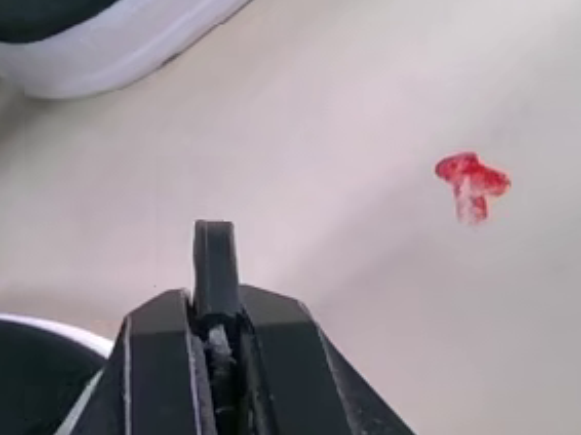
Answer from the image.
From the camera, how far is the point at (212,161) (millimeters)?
Measured from the camera, the point at (212,161) is 170 mm away.
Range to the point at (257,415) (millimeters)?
From the viewpoint of this photo, the point at (257,415) is 73 mm away.
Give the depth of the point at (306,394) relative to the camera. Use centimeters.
From where the picture was taken, the point at (306,394) is about 7.4 cm away.
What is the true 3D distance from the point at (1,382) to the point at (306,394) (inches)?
Going straight from the point at (1,382) to the point at (306,394) covers 3.6 in.
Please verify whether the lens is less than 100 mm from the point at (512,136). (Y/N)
N
